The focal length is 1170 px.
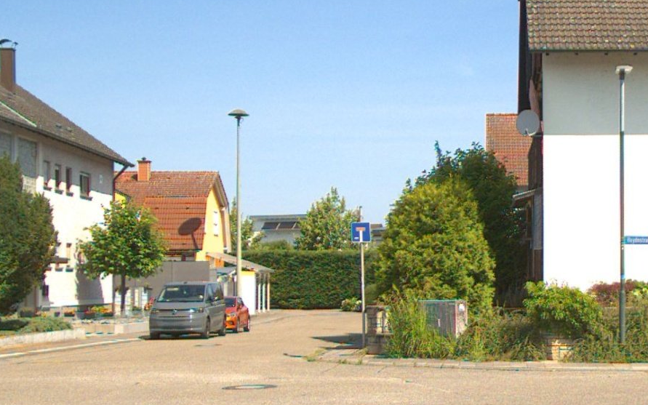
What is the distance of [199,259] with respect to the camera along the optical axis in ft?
235

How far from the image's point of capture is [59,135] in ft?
147

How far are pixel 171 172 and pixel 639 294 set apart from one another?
53.5 metres

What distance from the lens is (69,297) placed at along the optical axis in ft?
154

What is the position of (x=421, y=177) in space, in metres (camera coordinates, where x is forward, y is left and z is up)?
(36.39, -3.02, 0.73)

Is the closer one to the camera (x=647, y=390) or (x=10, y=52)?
(x=647, y=390)

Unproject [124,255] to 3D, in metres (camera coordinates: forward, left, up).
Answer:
(47.46, 7.75, -2.03)

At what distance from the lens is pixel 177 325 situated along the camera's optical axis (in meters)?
39.8

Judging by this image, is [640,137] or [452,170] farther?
[452,170]

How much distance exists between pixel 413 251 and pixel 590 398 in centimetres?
1446

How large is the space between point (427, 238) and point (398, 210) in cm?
152

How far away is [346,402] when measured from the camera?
14737 millimetres

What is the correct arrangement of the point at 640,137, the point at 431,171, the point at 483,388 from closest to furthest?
the point at 483,388, the point at 640,137, the point at 431,171

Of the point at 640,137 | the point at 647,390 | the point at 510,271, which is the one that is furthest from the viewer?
the point at 510,271

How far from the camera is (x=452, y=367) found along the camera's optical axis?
2081cm

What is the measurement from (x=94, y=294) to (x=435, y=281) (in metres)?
24.8

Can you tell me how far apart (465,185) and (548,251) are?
9.02ft

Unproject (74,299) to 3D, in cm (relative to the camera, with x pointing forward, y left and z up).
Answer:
(4764, 971, -367)

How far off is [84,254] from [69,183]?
3.18 meters

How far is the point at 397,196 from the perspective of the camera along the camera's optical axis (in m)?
30.4

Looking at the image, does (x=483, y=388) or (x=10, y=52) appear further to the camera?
(x=10, y=52)

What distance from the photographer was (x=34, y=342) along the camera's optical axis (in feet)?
112

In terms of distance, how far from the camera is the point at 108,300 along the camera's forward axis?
5217 centimetres
